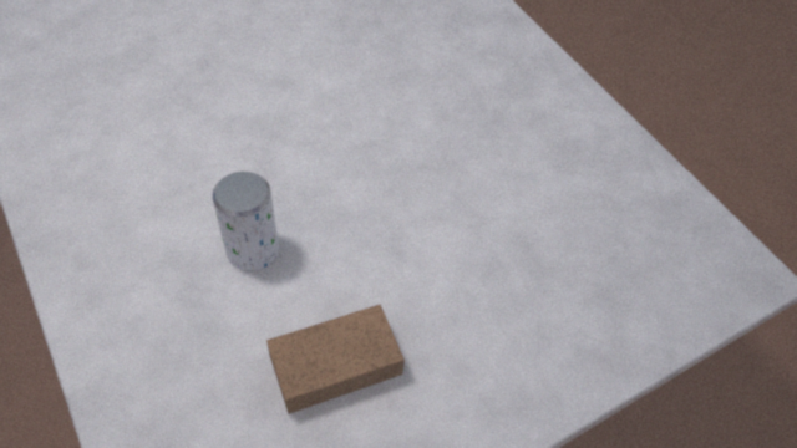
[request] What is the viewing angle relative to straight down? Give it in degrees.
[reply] 36
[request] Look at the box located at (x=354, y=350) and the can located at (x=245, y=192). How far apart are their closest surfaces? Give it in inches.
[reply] 5
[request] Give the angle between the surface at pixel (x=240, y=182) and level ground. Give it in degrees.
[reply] 0
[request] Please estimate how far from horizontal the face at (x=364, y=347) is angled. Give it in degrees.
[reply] 0
